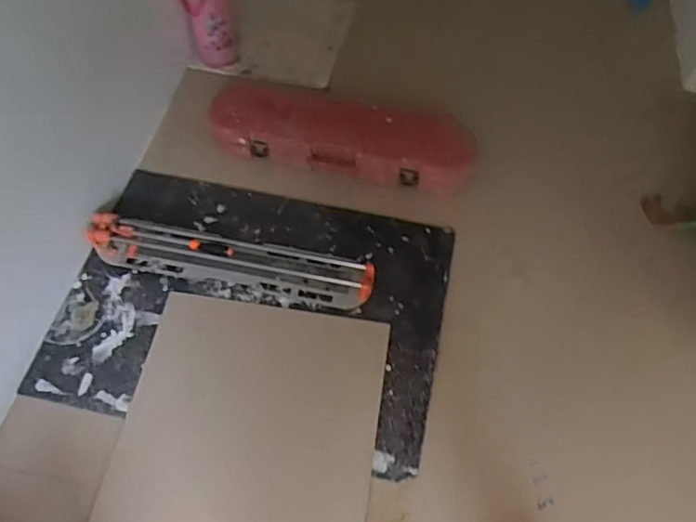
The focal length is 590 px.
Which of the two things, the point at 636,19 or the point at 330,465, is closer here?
the point at 330,465

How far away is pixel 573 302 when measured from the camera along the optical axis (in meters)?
1.657

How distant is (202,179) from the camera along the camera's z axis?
1747 millimetres

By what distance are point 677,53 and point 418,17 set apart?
2.951 ft

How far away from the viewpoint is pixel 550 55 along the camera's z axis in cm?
195.6

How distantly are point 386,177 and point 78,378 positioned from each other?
0.963m

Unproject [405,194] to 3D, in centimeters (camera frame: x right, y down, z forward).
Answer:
(16.6, -19.2, 169.8)

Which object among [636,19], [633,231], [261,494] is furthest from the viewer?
[636,19]

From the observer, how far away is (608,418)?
157.6 cm

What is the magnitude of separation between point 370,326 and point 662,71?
1.320 m

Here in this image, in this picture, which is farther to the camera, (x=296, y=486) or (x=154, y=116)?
(x=154, y=116)

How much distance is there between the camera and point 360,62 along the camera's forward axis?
1.981 metres

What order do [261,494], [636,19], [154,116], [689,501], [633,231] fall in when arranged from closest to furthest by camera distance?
[261,494] < [689,501] < [633,231] < [154,116] < [636,19]

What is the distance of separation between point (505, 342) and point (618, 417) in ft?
1.141

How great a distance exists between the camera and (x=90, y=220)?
156.0 centimetres

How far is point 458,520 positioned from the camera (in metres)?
1.298

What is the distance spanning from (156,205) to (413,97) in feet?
2.866

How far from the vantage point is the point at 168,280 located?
1575 millimetres

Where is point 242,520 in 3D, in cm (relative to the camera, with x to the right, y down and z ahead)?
(-23.2, 57.0, 128.9)

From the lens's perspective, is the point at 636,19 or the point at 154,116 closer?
the point at 154,116

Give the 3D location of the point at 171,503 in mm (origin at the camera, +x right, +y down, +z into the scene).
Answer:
(-392, 540, 1305)

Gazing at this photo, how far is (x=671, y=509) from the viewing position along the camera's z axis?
145.1 centimetres

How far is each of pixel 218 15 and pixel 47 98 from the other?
1.897 feet
